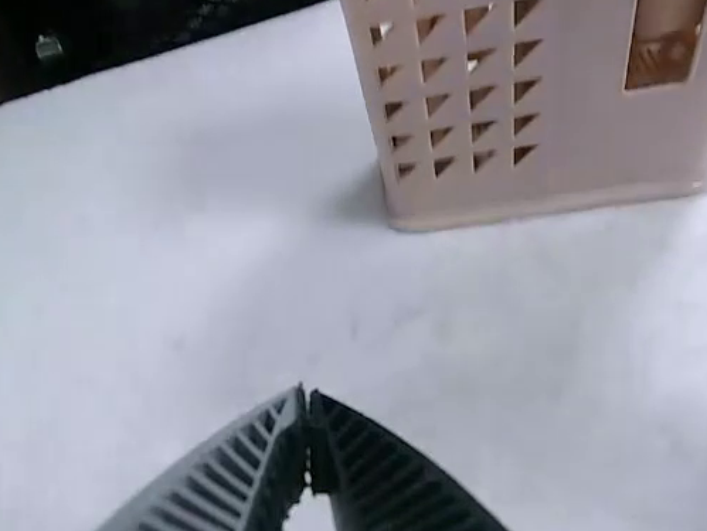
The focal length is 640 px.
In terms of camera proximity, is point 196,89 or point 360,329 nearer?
point 360,329

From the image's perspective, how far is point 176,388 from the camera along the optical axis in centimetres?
25.2

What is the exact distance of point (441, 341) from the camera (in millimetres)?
242

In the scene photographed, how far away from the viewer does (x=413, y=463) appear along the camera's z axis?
10.5 cm

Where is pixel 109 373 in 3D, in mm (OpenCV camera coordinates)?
(-101, 45, 264)

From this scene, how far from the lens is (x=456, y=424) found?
21.9 cm

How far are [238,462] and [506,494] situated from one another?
12.4 centimetres

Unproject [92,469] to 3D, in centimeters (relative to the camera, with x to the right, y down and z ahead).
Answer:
(-9.7, 7.6, 23.5)

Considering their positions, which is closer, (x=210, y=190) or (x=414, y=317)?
(x=414, y=317)

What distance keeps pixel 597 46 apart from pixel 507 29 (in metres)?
0.030

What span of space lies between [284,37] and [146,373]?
25.3 centimetres

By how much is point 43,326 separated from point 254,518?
232mm

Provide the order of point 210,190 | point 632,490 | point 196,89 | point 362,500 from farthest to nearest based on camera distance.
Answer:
point 196,89
point 210,190
point 632,490
point 362,500

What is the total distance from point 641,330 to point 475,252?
70 millimetres

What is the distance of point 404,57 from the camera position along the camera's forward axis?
22.0 centimetres

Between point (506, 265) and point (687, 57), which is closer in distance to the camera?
point (687, 57)

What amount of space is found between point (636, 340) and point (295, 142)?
0.197 m

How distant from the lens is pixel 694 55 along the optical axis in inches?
8.64

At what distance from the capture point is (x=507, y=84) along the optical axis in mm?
227

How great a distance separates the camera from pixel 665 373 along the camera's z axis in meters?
0.217

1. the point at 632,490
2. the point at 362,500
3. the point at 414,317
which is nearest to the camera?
the point at 362,500

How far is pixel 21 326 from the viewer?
292mm

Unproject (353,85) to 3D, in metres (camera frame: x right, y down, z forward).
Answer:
(0.000, -0.102, 0.366)
